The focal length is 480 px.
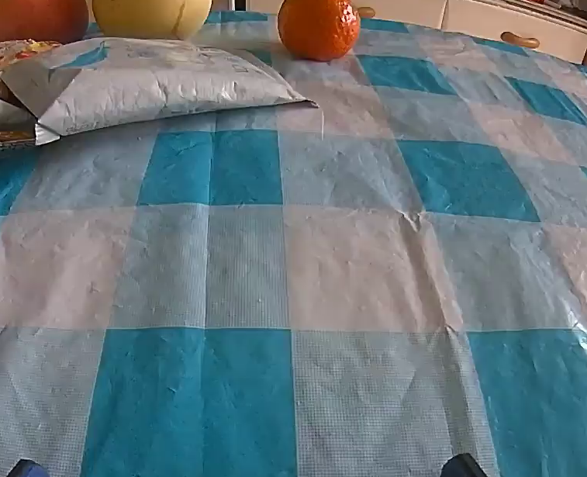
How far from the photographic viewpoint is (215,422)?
11.4cm

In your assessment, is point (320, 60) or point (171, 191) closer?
point (171, 191)

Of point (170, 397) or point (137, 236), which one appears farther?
point (137, 236)

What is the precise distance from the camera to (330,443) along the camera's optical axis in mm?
112

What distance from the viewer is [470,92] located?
0.913ft

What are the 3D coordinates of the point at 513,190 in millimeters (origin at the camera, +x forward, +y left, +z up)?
(203, -101, 26)

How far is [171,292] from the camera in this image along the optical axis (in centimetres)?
14.4

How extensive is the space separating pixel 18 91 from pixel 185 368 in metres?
0.167

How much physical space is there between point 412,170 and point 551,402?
0.373 feet

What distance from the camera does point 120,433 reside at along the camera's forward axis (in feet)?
0.356

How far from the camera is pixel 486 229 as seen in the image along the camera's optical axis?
18.0cm

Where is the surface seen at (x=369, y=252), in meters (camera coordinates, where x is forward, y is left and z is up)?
(0.163, -0.026, -0.004)

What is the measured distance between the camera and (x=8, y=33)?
0.866 ft

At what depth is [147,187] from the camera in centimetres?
18.2

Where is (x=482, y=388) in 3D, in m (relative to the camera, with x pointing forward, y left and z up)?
(0.127, -0.056, -0.041)

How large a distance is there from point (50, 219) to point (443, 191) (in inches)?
6.20

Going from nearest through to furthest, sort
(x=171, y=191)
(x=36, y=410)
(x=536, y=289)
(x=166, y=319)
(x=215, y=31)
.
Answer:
1. (x=36, y=410)
2. (x=166, y=319)
3. (x=536, y=289)
4. (x=171, y=191)
5. (x=215, y=31)

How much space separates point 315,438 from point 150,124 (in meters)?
0.168

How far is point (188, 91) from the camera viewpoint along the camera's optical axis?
20.2 cm

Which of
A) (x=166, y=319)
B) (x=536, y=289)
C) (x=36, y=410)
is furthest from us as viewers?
(x=536, y=289)

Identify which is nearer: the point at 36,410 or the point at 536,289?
the point at 36,410

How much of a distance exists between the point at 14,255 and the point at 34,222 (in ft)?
0.060

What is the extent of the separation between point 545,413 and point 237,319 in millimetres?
98
